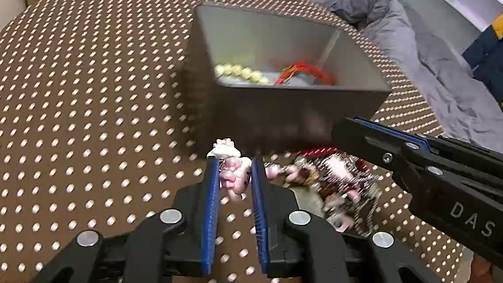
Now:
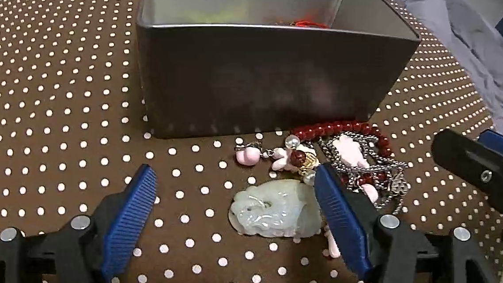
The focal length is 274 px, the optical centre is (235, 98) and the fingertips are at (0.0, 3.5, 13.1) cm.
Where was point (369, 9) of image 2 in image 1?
[354, 59]
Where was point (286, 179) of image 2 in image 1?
[296, 188]
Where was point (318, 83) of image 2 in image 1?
[313, 119]
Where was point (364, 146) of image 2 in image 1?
[348, 164]
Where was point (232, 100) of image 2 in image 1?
[261, 131]
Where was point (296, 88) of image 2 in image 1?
[298, 123]
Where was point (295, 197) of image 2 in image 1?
[304, 200]
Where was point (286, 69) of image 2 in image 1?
[292, 110]
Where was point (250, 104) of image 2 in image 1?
[268, 133]
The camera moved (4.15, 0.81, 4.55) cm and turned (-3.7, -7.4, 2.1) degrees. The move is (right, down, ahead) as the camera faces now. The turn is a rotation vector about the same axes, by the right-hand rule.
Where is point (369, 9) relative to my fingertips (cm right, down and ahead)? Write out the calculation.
Match in image 1: (354, 59)
Lens distortion: too large to triangulate
Depth by eye ≈ 16.4 cm
Right of the camera ≈ 9.2 cm
Down from the camera ≈ -6.0 cm
From the fingertips = (right, down, depth) - fingertips = (9.2, -6.0, 16.4) - (0.0, 3.5, 13.1) = (9.2, -9.5, 3.3) cm
Is that point where the fingertips would close? no
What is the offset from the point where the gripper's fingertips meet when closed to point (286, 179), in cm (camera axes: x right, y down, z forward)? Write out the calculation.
Match in image 1: (296, 188)
Lens distortion: small
With the camera's turn undone = (296, 188) rotated by (3.7, 7.4, -2.1) degrees = (336, 169)
Disparity in x = 336 - 286 = 50 px
Pixels from centre = 336 - 235 = 101 px
Depth = (focal length * move right - pixels from centre * move ahead) / disparity = (274 * 4.15 - 101 * 4.55) / 50 = (1137.1 - 459.55) / 50 = 677.55 / 50 = 13.6 cm
Right of the camera ≈ 2.7 cm
Down from the camera ≈ 4.2 cm
From the fingertips = (right, down, depth) - fingertips = (2.7, 4.2, 13.6) - (0.0, 3.5, 13.1) = (2.7, 0.7, 0.5) cm
Is that point where the fingertips would close? maybe
